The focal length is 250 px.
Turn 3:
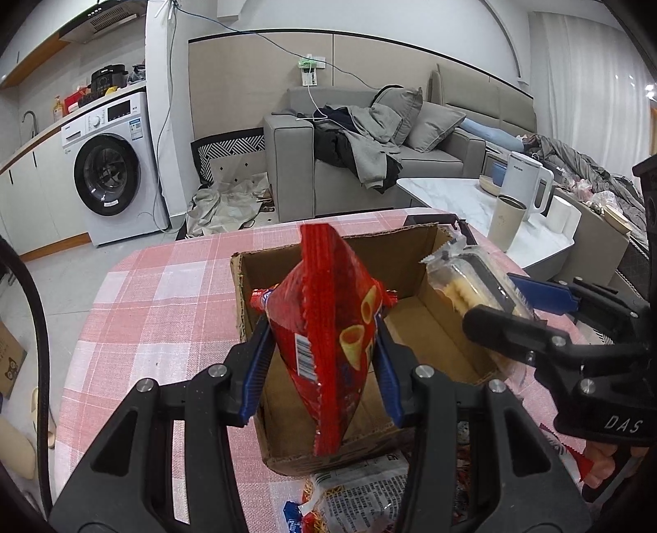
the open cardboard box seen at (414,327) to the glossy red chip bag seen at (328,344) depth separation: 0.229 metres.
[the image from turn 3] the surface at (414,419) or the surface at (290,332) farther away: The surface at (290,332).
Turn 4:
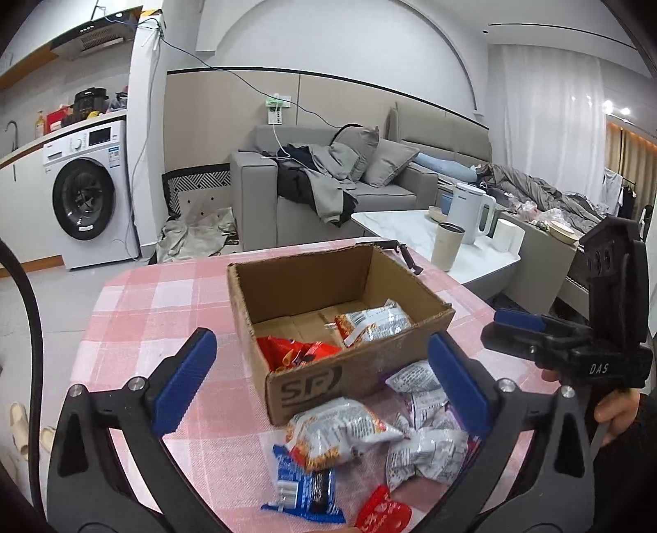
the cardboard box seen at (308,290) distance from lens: 0.414 metres.
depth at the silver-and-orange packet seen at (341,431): 0.196 metres.
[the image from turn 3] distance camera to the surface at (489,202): 1.035 metres.
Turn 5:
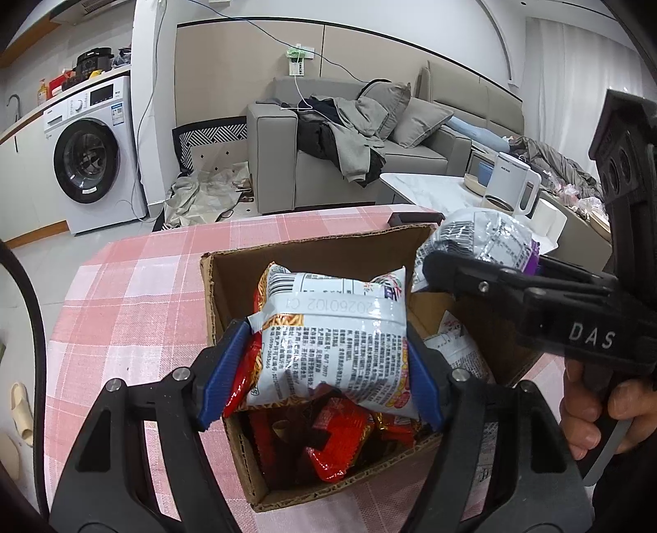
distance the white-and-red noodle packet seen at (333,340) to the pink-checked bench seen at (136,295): 0.372 metres.
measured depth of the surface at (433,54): 1.930 metres.
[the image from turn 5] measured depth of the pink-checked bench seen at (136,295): 0.312 metres.
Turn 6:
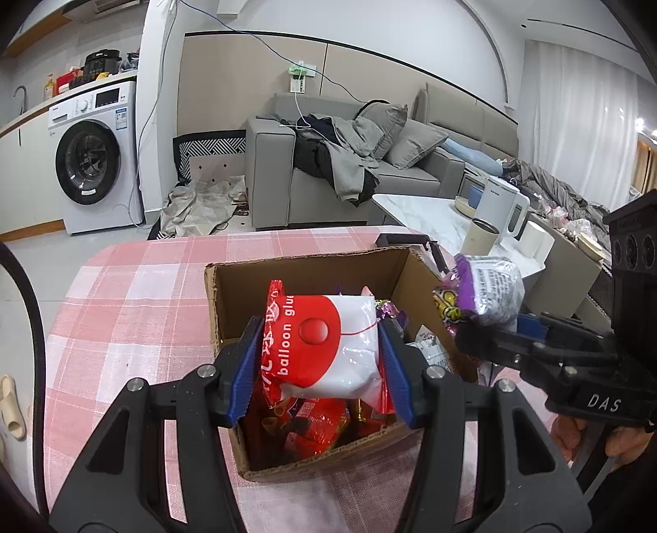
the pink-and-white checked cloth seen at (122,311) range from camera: 0.305 metres.
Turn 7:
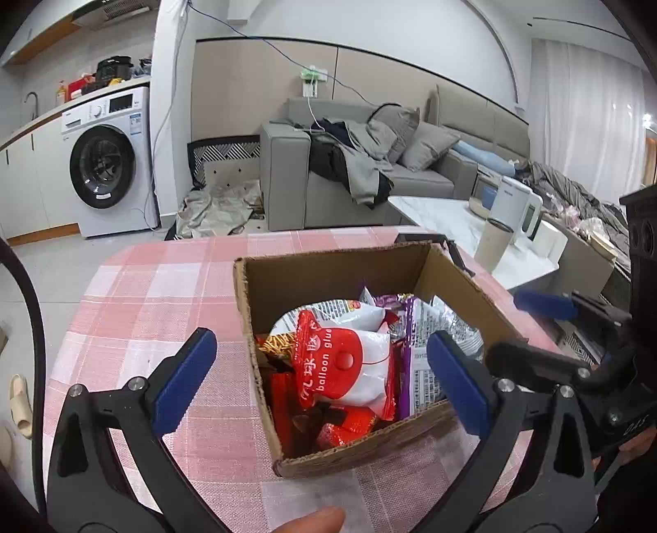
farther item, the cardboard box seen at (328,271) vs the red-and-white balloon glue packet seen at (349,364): The cardboard box.
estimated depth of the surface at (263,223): 1.771 metres.
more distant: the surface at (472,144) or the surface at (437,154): The surface at (472,144).
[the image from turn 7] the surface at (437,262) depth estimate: 0.303 metres.
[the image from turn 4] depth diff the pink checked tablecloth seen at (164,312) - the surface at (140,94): -0.597 metres.
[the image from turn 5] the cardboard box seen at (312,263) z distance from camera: 0.242 metres.
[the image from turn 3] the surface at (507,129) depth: 2.460 metres.
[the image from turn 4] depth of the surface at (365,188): 2.048 metres.
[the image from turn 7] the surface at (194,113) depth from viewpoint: 1.791 metres.
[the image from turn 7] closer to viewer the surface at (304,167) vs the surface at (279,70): The surface at (304,167).
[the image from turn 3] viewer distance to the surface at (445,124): 1.701 metres.
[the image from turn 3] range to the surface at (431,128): 1.741 metres.
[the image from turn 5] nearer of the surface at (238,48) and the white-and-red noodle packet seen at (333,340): The white-and-red noodle packet seen at (333,340).
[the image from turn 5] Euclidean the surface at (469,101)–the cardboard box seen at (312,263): 3.321 metres.
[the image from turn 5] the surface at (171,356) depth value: 0.250 metres.
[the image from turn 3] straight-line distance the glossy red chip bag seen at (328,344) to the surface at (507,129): 3.932 metres.
